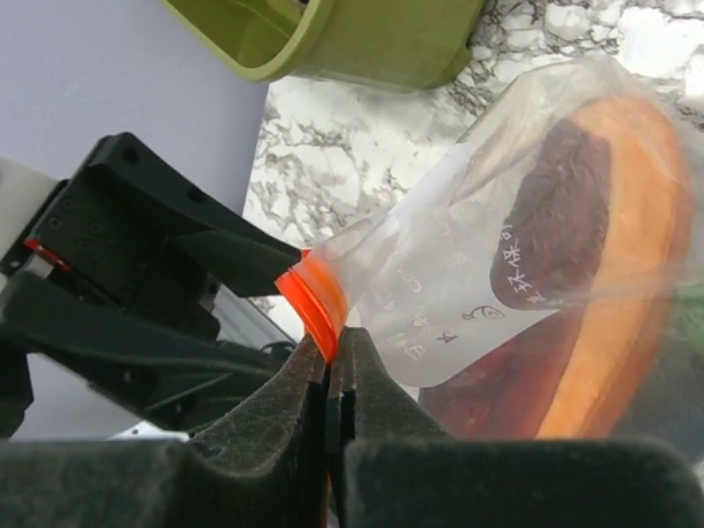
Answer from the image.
Prompt: Which is more close to camera, pixel <656, 93> or pixel <215, 245>?
1. pixel <215, 245>
2. pixel <656, 93>
Response: 1

Prompt: Okay, pixel <43, 373> versus pixel <699, 8>: which one's closer to the camera?
1. pixel <699, 8>
2. pixel <43, 373>
Response: 1

Prompt: Which sits in front relative to the camera, pixel <161, 168> or pixel <73, 422>?
1. pixel <161, 168>
2. pixel <73, 422>
Response: 1

Prompt: depth from camera for pixel <319, 18>
1. 13.7 inches
2. 23.1 inches
Response: 1

Prompt: What's the length of the vector from pixel <699, 8> to pixel <43, 373>?
1. 59.4 inches
2. 30.1 inches
Response: 2

